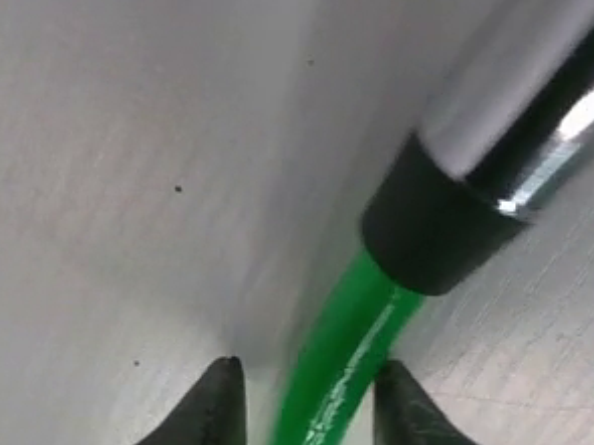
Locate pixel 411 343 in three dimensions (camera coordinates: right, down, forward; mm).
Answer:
(20, 21, 146)

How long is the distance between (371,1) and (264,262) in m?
0.045

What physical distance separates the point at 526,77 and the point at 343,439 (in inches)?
3.22

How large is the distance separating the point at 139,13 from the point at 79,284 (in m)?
0.049

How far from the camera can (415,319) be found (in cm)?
14.4

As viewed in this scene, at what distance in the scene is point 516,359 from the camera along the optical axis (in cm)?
14.5

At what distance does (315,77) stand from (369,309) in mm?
36

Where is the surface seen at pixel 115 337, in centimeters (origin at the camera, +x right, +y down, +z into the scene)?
(-3.2, 2.0, 15.3)

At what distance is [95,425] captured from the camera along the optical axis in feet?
0.534

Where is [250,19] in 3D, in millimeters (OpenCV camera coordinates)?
(-7, -29, 126)

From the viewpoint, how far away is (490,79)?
0.342 ft

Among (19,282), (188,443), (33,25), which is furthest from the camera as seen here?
(19,282)

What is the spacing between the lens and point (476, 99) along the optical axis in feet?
0.345

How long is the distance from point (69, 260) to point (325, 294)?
0.144 ft

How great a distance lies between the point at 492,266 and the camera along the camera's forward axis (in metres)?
0.138

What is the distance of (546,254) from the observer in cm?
13.6

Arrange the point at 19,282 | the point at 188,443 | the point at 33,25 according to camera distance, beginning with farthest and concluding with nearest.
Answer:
the point at 19,282
the point at 33,25
the point at 188,443

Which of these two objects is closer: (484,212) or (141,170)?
(484,212)

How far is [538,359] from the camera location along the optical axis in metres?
0.145

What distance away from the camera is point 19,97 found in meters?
0.136

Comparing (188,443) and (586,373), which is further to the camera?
(586,373)
